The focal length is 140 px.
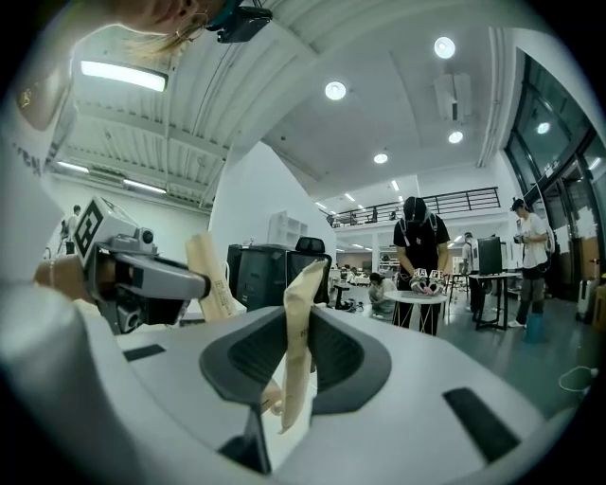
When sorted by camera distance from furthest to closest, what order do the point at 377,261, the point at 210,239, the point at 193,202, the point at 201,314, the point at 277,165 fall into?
the point at 377,261 → the point at 193,202 → the point at 277,165 → the point at 201,314 → the point at 210,239

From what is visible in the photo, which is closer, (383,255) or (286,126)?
(286,126)

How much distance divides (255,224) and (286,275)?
5.159 feet

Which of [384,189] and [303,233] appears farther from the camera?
[384,189]

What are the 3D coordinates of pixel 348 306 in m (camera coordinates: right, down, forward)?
(0.911, 1.275, 2.500)

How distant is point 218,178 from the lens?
2.440 metres

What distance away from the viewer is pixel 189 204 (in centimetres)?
382.2

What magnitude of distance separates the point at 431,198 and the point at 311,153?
5.270 meters

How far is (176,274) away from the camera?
104mm

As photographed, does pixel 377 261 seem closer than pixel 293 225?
No

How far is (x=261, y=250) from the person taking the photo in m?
1.497

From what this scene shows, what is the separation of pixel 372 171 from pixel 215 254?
294.09 inches

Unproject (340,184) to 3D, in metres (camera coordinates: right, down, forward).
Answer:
(2.069, -2.922, 7.093)

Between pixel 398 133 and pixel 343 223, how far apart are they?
4739mm

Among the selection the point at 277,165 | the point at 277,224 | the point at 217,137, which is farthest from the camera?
the point at 277,165

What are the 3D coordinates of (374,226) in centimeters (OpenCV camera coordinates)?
(305.9, -53.4, 555.1)

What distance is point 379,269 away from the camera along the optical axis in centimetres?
508.2

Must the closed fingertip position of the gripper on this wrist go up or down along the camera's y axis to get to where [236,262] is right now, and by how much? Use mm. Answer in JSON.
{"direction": "down", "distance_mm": 261}

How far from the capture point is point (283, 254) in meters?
1.628

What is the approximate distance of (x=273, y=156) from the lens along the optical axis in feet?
10.940

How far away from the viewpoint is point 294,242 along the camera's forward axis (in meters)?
3.285

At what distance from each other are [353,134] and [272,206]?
424.2 centimetres

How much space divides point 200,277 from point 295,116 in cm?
571.8

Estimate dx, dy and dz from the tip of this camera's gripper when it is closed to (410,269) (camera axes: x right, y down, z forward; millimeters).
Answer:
(1048, 232, 1044)

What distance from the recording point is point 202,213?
13.603 ft

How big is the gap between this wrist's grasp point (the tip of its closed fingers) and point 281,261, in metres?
1.519

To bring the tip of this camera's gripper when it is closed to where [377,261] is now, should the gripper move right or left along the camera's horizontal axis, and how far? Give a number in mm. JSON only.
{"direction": "right", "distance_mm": 2990}
